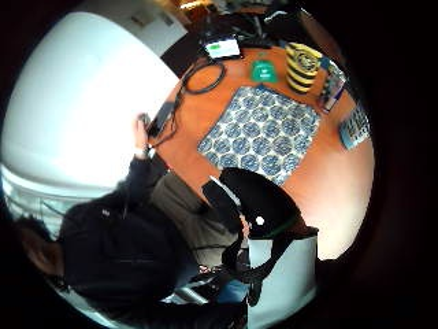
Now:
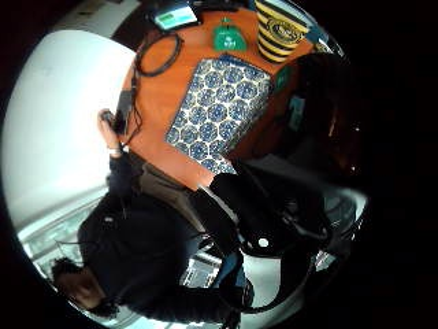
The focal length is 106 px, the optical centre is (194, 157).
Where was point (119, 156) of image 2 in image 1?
[143, 159]
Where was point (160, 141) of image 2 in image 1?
[191, 149]
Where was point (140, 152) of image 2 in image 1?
[166, 157]
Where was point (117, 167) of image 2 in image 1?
[136, 169]
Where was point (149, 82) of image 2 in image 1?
[192, 99]
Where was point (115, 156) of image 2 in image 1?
[139, 157]
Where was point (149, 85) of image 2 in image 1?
[191, 101]
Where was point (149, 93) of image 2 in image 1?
[190, 108]
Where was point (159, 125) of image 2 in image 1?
[193, 135]
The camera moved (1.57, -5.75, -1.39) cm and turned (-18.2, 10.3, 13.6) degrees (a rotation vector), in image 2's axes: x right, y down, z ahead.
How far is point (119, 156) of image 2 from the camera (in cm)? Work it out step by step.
Same point in image 1: (143, 159)
Lens distortion: too large to triangulate
Estimated depth ≈ 35.6 cm
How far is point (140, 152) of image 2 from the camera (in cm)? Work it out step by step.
Same point in image 1: (166, 157)
Lens distortion: small
Corrected for the turn = (166, 157) rotated by (18.2, -10.3, -13.6) degrees = (139, 131)
Shift in y = 131 − 152 = -21 px
Pixels from centre = 131 − 157 = -26 px
Depth = (focal length × move down − pixels from centre × move ahead) / shift = (106 × (-5.75) − (-26) × (-1.39)) / (-21) = (-609.5 − 36.14) / (-21) = -645.64 / (-21) = 30.7 cm
